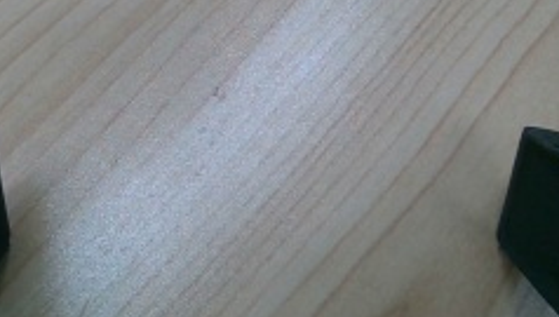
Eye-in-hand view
Could you check if the spot at (301, 308) is closer to the camera than 200 mm?
yes

Tell me if the spot at (393, 142) is nearer to the camera than 200 mm.
yes

What's the depth to the spot at (426, 289)?
99 mm

I'd like to know the distance between the spot at (69, 104) and the spot at (325, 137).
54 mm

